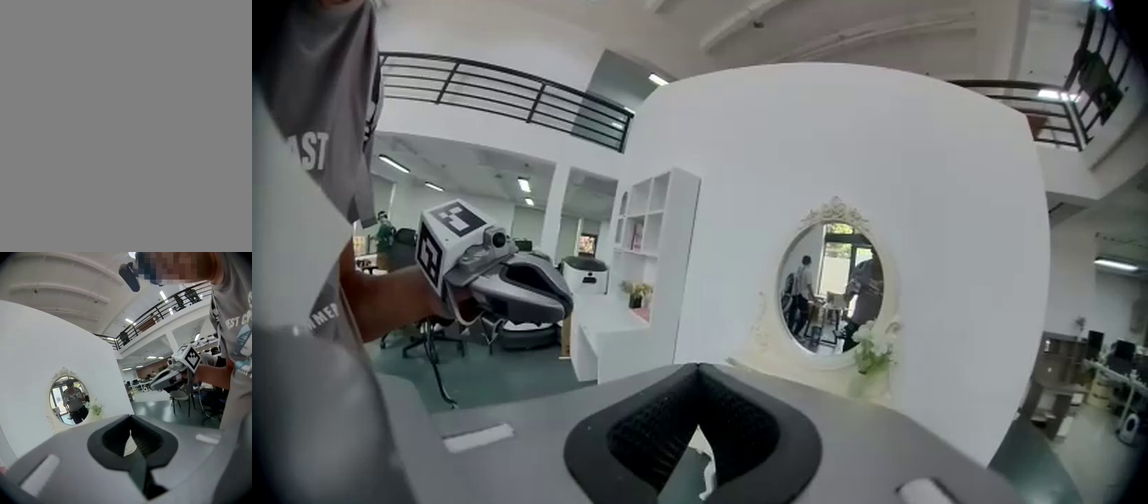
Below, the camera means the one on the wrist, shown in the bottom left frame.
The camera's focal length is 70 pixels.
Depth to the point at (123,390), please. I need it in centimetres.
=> 144.5 centimetres
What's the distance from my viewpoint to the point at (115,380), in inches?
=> 53.7 inches
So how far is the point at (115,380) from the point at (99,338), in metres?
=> 0.910 metres
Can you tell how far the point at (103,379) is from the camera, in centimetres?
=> 117.2 centimetres
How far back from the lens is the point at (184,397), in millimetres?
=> 1434 millimetres
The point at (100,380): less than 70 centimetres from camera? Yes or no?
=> No
